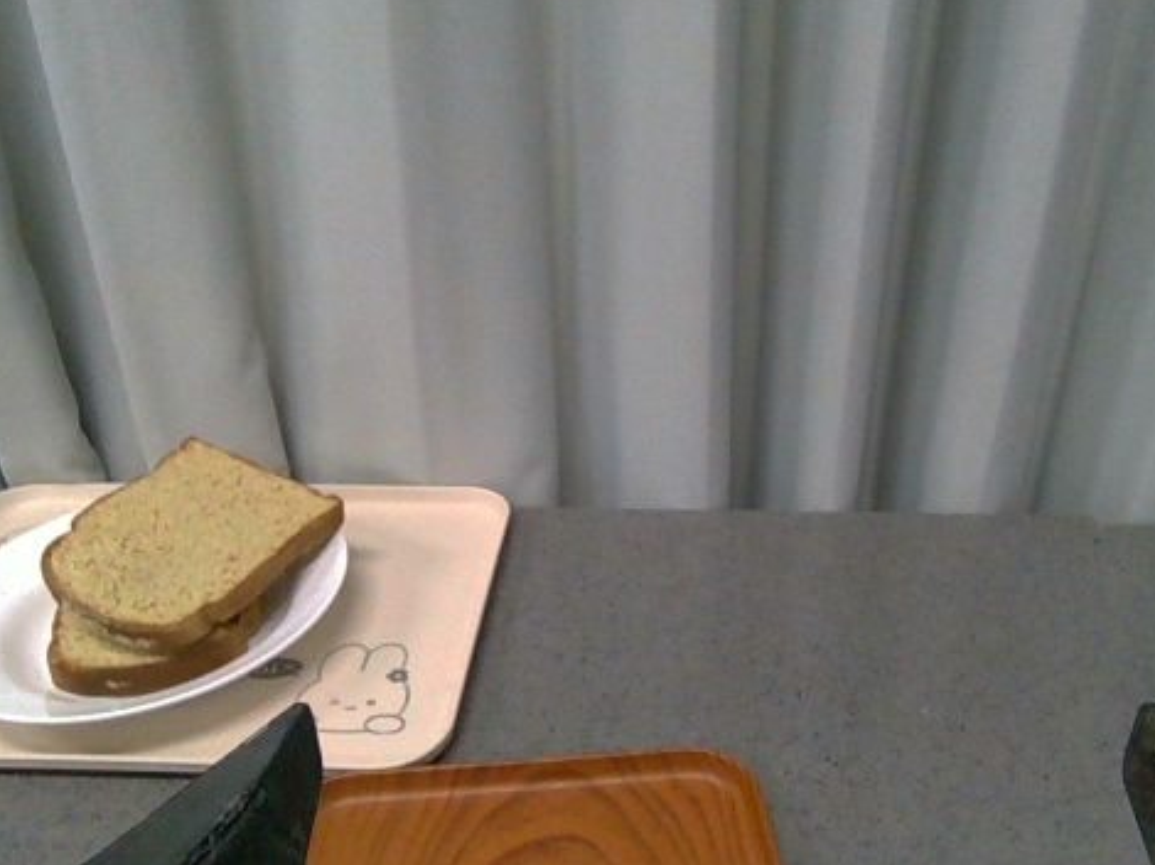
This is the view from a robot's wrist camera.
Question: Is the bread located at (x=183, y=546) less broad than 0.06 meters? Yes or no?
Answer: No

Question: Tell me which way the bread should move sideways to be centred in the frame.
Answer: Right

